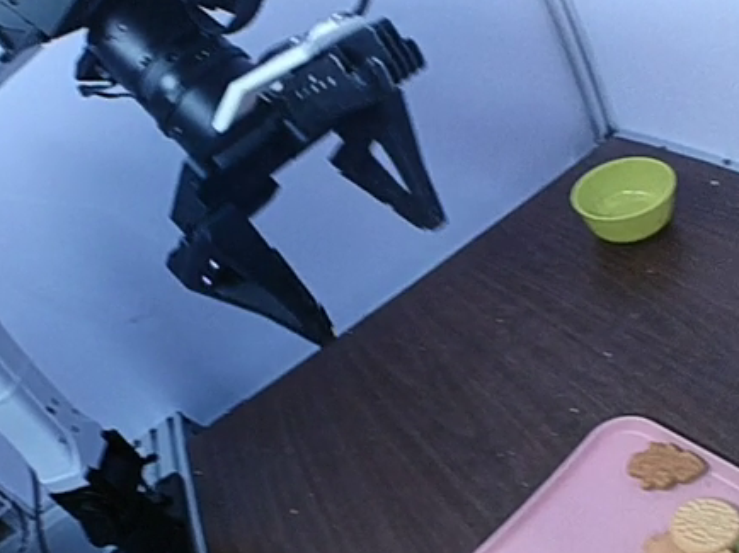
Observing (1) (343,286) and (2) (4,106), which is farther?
(1) (343,286)

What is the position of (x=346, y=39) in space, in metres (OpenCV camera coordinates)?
(-0.007, -0.080, 0.184)

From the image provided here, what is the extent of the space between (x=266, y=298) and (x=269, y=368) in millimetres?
503

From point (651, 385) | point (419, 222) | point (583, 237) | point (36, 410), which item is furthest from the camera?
point (583, 237)

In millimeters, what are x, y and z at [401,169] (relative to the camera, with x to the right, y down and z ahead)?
(17, -56, 297)

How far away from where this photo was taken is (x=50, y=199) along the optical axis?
22.50 inches

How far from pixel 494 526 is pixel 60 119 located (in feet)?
1.893

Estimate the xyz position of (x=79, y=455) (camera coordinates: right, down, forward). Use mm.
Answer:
(-242, 150, 426)

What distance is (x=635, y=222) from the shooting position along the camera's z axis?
527 mm

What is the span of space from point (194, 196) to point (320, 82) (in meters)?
0.085

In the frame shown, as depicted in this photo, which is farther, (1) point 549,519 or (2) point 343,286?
(2) point 343,286

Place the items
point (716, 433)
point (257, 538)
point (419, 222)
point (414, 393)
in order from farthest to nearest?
point (414, 393), point (257, 538), point (716, 433), point (419, 222)

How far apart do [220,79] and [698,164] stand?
58.8 cm

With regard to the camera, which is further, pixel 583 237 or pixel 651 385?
pixel 583 237

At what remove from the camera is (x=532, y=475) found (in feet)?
1.381

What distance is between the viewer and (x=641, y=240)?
0.563 meters

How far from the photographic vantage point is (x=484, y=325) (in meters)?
0.585

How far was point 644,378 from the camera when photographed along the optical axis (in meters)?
0.437

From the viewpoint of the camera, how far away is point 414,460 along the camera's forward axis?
1.604 feet

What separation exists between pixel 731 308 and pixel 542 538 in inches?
10.21

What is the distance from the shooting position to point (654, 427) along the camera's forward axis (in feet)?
1.261

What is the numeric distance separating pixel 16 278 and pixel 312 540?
0.444 metres

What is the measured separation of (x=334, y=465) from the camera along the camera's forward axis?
52.7 centimetres
